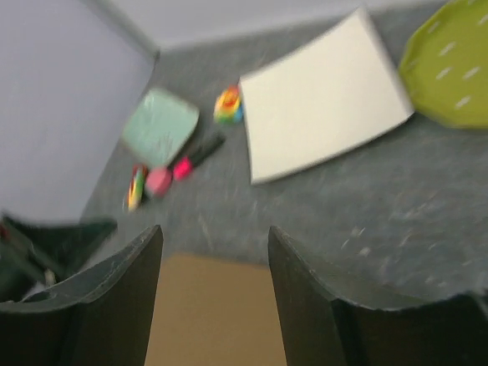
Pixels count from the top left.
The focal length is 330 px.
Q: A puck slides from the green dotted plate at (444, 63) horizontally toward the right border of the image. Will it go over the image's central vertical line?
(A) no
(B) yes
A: A
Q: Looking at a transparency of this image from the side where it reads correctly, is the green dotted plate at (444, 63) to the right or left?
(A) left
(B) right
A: B
